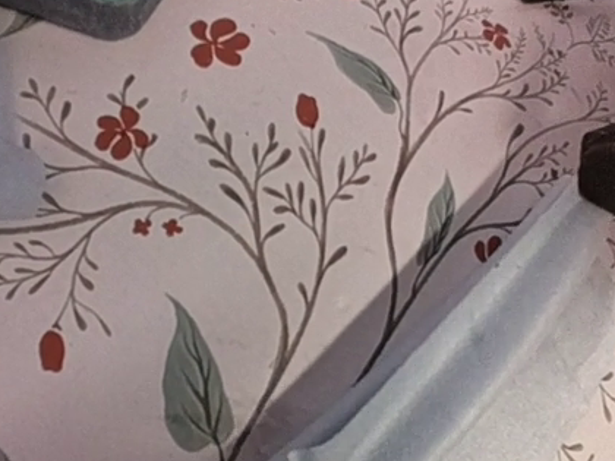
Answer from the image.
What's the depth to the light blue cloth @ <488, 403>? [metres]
~0.121 m
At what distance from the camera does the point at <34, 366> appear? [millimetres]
~86 mm
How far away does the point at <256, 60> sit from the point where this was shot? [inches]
~4.9 in
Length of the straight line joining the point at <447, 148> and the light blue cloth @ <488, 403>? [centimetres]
~7.2 cm
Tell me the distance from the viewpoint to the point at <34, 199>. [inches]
~3.5 in
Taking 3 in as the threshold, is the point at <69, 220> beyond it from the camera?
yes
